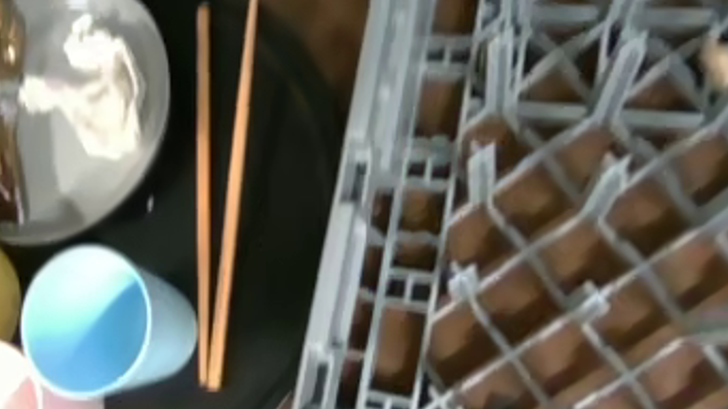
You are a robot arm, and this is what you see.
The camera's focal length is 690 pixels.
Q: Is point 233,373 less than 30 cm from the camera? Return a boolean.
A: false
Q: Say whether point 624,22 is located less than 20 cm from the camera that shot this. Return a boolean.
A: false
Q: Seen from the camera, which is farther off, point 509,222 or point 11,135?
A: point 11,135
Q: please estimate depth for point 337,405
A: 35.6 cm
Q: What's the camera depth reading for point 382,226?
A: 39.2 cm
